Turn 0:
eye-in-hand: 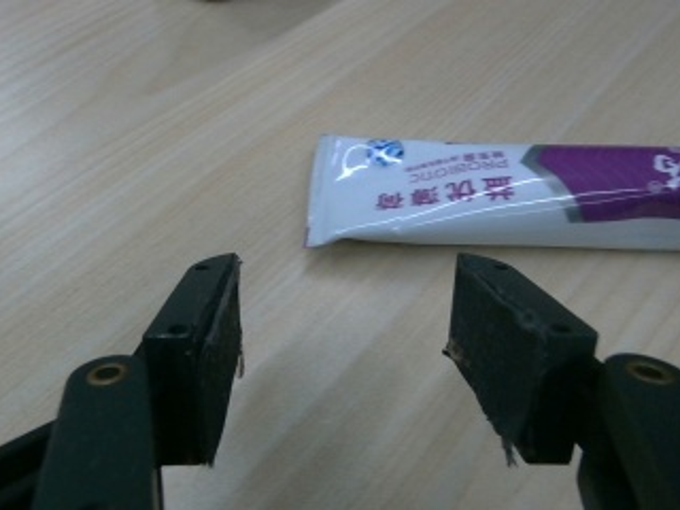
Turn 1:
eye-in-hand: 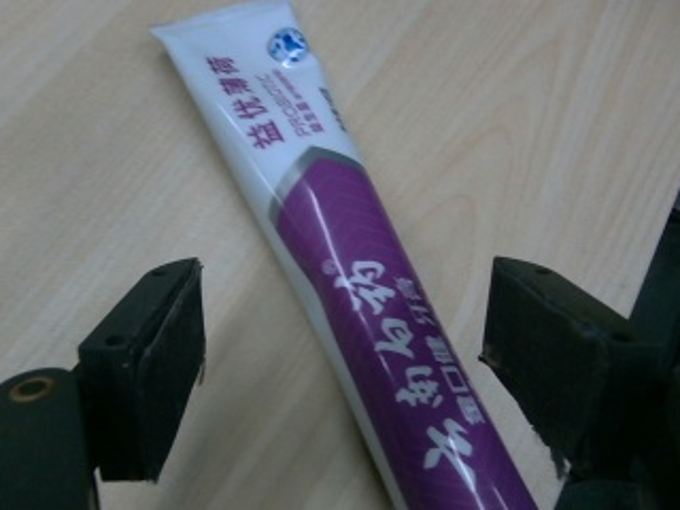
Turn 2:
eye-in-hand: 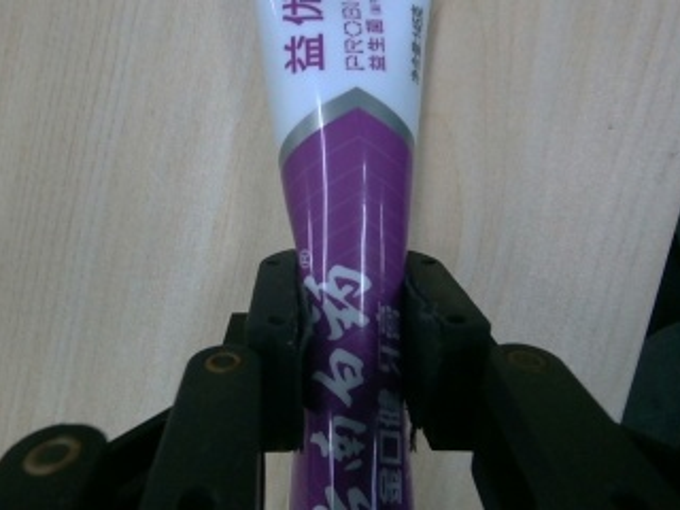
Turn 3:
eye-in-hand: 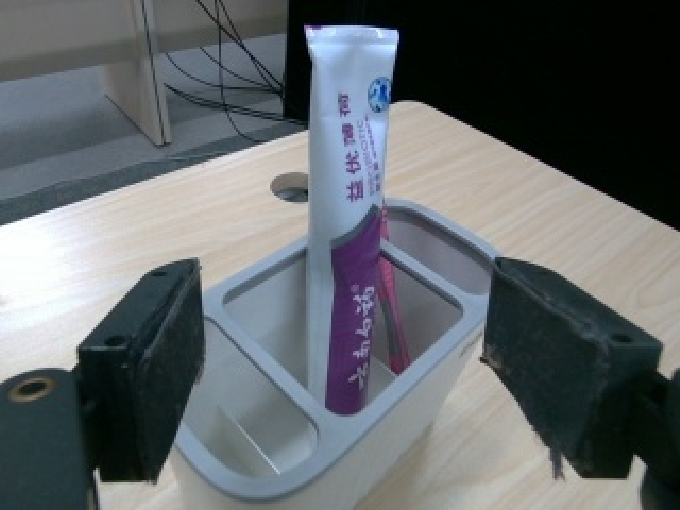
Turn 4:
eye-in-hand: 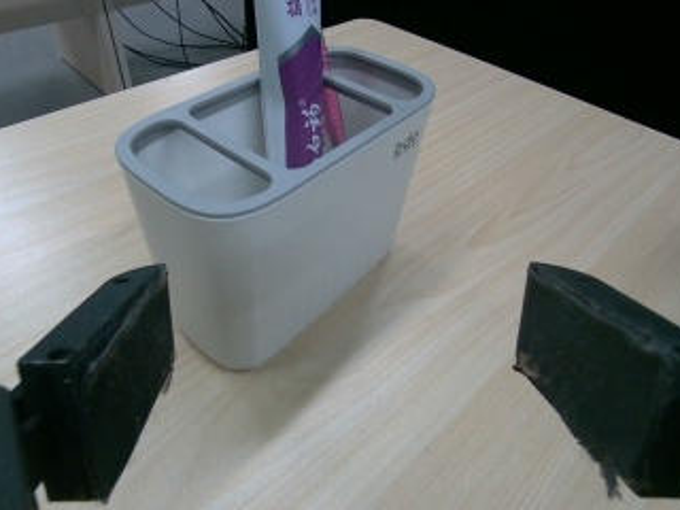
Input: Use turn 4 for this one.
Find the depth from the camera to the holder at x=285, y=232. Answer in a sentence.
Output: The holder at x=285, y=232 lies at roughly 17.8 centimetres from the camera.
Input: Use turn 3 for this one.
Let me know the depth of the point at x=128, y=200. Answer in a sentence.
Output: The point at x=128, y=200 appears at a camera distance of 38.7 centimetres.
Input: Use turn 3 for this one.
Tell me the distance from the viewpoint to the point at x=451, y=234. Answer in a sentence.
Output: Along the camera's viewing axis, the point at x=451, y=234 is 21.4 centimetres out.
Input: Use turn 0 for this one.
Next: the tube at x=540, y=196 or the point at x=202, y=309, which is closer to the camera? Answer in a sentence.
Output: Measured from the camera, the closer of the tube at x=540, y=196 and the point at x=202, y=309 is the point at x=202, y=309.
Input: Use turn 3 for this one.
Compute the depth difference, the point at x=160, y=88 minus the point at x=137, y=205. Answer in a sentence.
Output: The range offset of the point at x=160, y=88 beyond the point at x=137, y=205 is 114.0 centimetres.
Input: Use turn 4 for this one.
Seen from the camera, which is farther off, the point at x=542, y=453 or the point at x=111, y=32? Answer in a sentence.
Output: Seen from the camera, of the point at x=542, y=453 and the point at x=111, y=32 the further one is the point at x=111, y=32.
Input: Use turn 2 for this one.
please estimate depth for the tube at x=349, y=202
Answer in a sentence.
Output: The z-distance from the camera to the tube at x=349, y=202 is 7.6 centimetres.
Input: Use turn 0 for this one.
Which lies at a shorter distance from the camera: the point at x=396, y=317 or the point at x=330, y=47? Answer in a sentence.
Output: Out of the point at x=396, y=317 and the point at x=330, y=47, closest to the camera is the point at x=396, y=317.
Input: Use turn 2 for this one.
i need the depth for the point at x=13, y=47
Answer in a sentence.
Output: The point at x=13, y=47 lies at roughly 11.4 centimetres from the camera.
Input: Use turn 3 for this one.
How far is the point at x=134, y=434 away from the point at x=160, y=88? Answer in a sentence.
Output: The point at x=134, y=434 and the point at x=160, y=88 are 167.8 centimetres apart.
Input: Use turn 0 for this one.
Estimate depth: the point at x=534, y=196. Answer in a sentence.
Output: Along the camera's viewing axis, the point at x=534, y=196 is 13.2 centimetres out.
